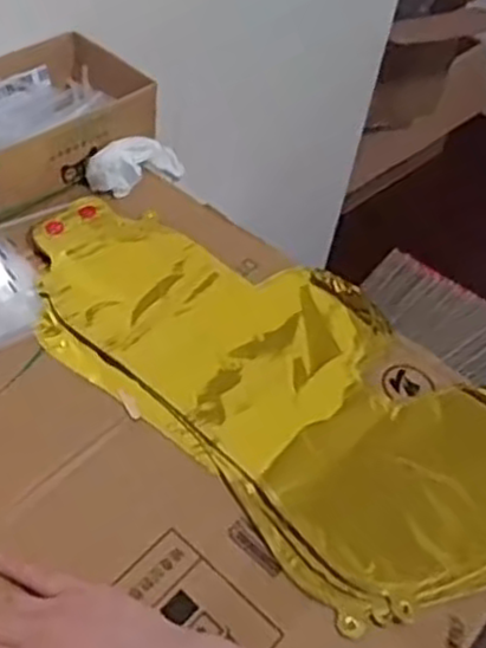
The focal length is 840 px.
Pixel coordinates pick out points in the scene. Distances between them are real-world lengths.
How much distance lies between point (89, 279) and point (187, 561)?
0.769 feet

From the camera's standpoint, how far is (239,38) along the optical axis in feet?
4.865

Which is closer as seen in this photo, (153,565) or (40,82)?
(153,565)

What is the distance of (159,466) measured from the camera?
1.855 feet

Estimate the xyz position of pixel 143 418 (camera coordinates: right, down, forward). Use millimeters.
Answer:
(-70, 64, 586)

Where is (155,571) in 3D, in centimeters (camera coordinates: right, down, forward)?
(-5.4, 14.9, 52.1)

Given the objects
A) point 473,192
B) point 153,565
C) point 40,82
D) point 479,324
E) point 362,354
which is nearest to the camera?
point 153,565

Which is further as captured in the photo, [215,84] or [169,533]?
[215,84]

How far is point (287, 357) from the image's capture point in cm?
62.2

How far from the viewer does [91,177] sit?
0.727 m

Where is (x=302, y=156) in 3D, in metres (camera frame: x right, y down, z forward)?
(0.111, -0.321, 1.591)

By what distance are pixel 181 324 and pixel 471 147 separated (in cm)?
166.3

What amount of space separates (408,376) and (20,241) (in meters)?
0.322

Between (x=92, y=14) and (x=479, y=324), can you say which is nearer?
(x=479, y=324)

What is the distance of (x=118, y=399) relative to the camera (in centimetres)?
59.2

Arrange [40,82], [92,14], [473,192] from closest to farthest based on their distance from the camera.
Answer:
[40,82], [92,14], [473,192]

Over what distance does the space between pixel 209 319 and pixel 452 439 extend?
0.631ft

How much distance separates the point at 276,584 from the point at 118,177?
0.364 m

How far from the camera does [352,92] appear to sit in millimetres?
1489

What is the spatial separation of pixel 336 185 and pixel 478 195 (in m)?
0.697

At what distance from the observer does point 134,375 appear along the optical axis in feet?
1.984

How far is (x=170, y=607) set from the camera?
50.9cm

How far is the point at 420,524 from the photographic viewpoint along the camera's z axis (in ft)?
1.852
